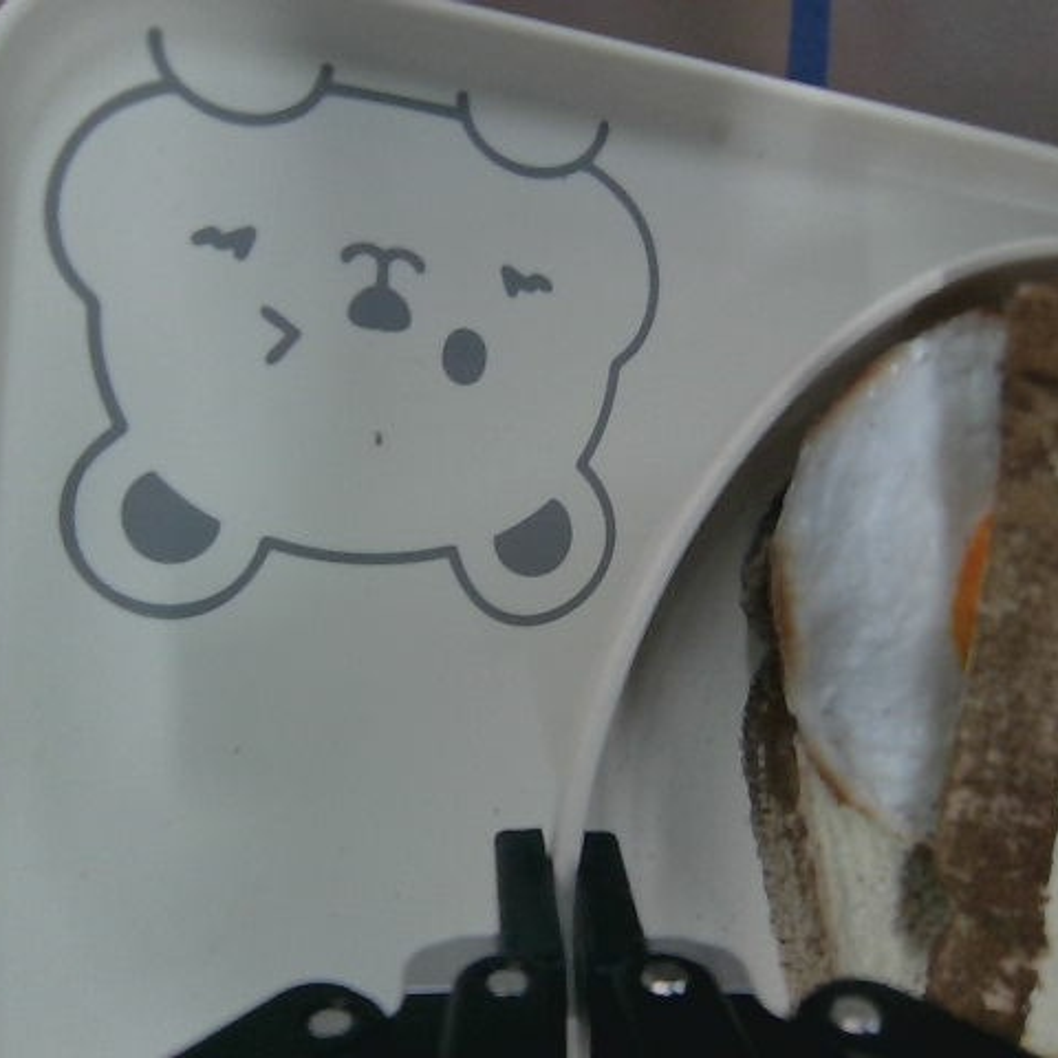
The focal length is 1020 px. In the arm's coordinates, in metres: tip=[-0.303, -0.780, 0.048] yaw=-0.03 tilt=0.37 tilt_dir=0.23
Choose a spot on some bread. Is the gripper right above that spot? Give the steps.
Bread: at (1023, 913)
Going straight down, the gripper lands at: (475, 834)
Error right in the picture ≈ 0.083 m
Error up in the picture ≈ -0.011 m
Picture right, in the arm's axes = (cos(yaw), sin(yaw)) = (cos(-0.03), sin(-0.03)) = (1.000, -0.030)
Picture up, in the arm's axes = (-sin(yaw), cos(yaw)) = (0.030, 1.000)
Move = error right × picture right + error up × picture up = 0.083 × (1.000, -0.030) + (-0.011) × (0.030, 1.000) = (0.083, -0.013) m
New position = tip + move = (-0.303, -0.780) + (0.083, -0.013) = (-0.220, -0.793) m
Distance to move = √(0.083² + (-0.013)²) = 0.084 m
Lined up (within 0.02 m)? 0.084 ≥ 0.02, so no
